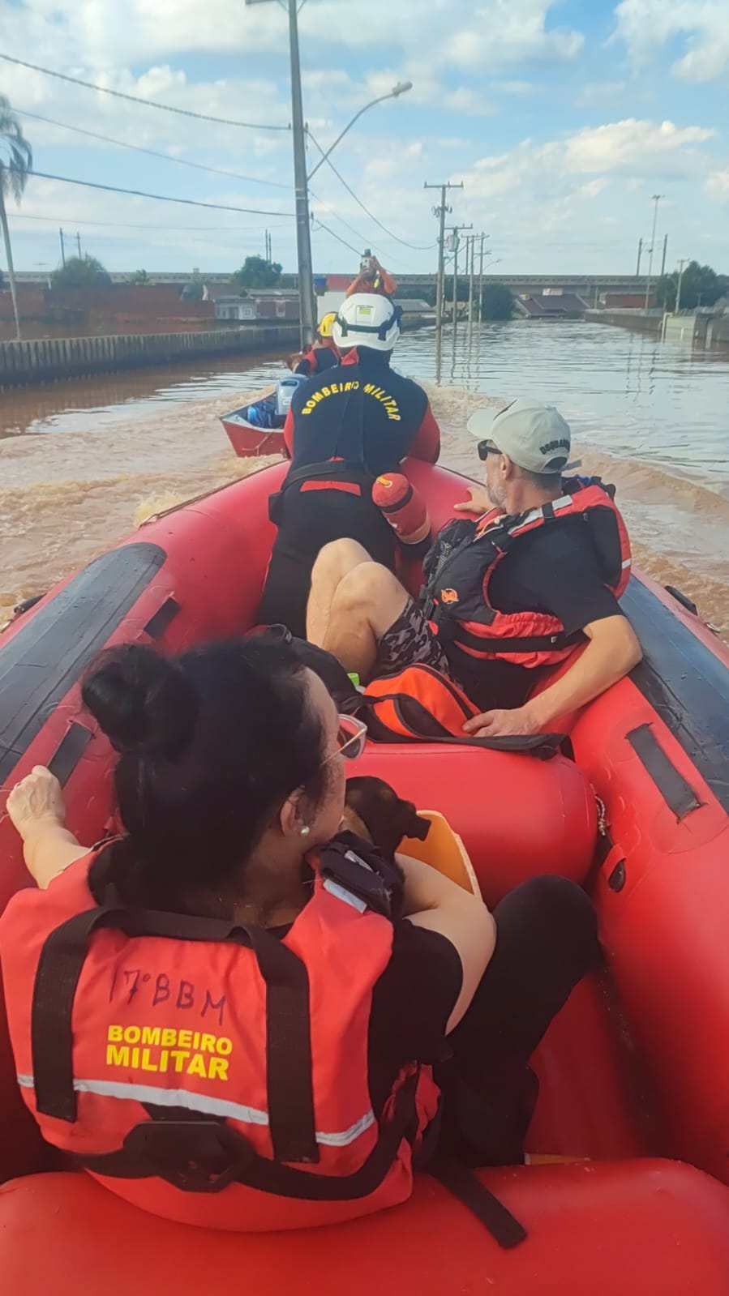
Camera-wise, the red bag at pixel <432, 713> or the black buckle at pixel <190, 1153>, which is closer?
black buckle

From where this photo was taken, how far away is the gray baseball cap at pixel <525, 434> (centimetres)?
246.3

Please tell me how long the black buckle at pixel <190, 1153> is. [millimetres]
141

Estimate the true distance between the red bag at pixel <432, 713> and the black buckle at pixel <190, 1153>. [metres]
1.191

